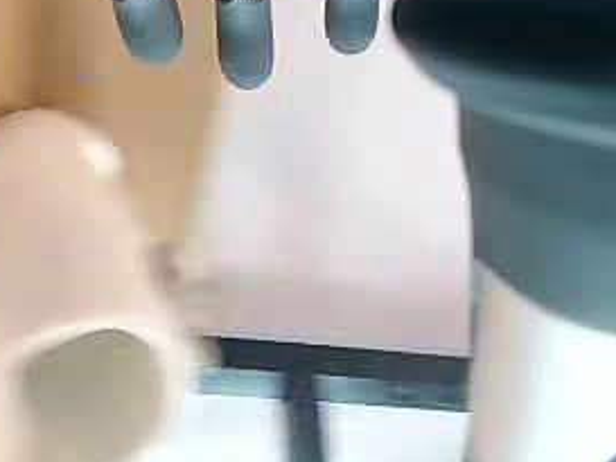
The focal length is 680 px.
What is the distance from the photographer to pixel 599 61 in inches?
1.86

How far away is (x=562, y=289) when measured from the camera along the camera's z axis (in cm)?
6.3

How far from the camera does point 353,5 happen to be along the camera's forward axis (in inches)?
6.17

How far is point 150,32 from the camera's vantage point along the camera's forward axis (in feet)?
0.512

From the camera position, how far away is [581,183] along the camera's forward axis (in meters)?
0.055

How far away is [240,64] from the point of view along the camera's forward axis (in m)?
0.159

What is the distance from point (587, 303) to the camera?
0.204 feet
